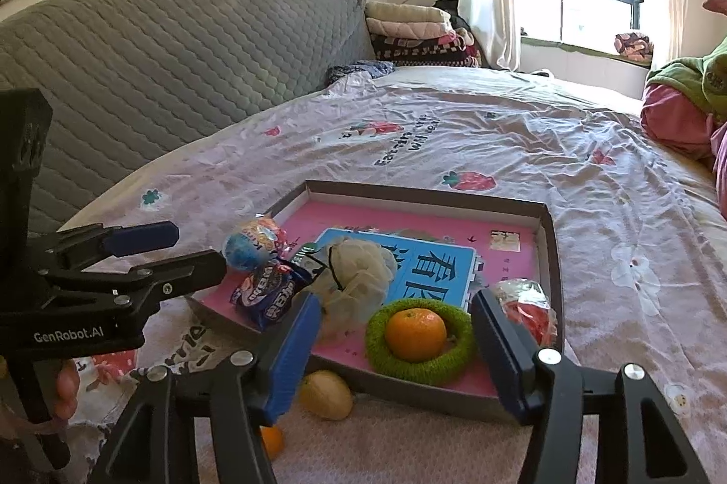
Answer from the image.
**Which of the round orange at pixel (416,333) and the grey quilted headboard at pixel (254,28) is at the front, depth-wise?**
round orange

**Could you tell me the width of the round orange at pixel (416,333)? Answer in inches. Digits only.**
1.6

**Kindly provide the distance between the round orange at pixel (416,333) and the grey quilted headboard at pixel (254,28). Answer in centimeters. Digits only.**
113.6

